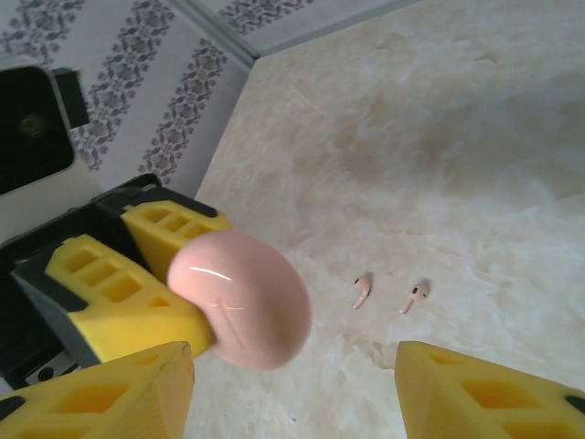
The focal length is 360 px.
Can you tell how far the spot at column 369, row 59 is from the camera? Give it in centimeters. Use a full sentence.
The spot at column 369, row 59 has a depth from the camera of 49.5 centimeters.
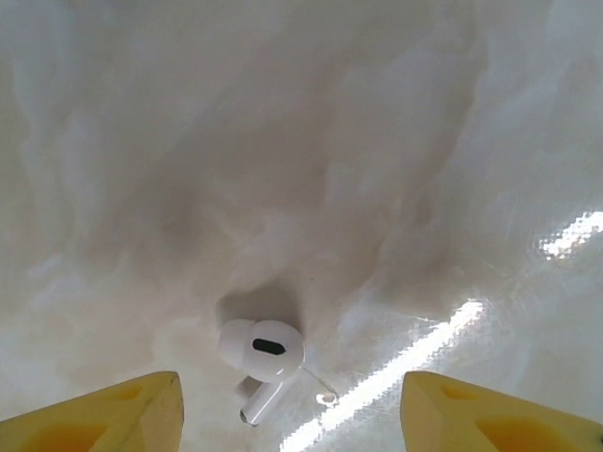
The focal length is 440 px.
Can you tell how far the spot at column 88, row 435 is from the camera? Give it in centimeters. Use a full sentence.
The spot at column 88, row 435 has a depth from the camera of 7.1 centimeters.
